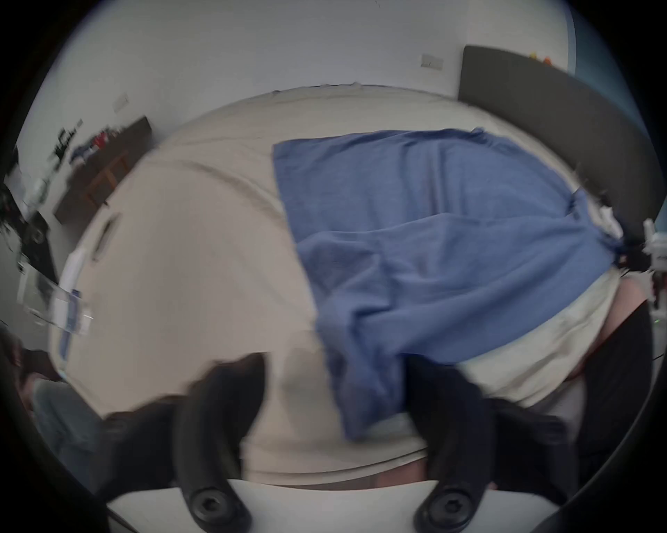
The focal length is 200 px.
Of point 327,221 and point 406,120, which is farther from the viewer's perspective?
point 406,120

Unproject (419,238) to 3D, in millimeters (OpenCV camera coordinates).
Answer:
(71, -25, 154)

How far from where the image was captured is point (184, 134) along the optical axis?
57.1 cm

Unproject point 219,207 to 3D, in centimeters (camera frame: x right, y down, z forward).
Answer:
(-14.4, -7.6, 21.5)

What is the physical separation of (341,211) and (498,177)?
27.7cm

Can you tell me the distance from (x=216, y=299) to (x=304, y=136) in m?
0.32

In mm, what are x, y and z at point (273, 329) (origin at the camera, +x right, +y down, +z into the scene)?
(-45, 46, 139)

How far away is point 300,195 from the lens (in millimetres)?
202

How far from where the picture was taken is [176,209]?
0.755ft

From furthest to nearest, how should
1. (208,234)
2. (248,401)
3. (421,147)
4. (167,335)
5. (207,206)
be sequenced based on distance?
(421,147)
(207,206)
(208,234)
(167,335)
(248,401)

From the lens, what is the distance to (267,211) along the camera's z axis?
0.649ft

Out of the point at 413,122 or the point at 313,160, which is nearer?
the point at 313,160

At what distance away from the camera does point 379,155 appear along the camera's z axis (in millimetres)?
242

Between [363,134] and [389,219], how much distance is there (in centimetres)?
21.0

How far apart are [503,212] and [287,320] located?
0.26m

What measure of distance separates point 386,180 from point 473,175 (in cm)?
14.5

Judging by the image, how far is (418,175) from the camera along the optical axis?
21.4 cm

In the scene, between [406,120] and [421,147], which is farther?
[406,120]

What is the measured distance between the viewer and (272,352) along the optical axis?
0.433 ft

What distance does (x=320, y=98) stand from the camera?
21.33 inches

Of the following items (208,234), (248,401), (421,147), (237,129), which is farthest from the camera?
(237,129)

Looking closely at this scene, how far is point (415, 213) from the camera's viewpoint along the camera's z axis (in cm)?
17.7

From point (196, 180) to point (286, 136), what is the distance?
0.18 meters
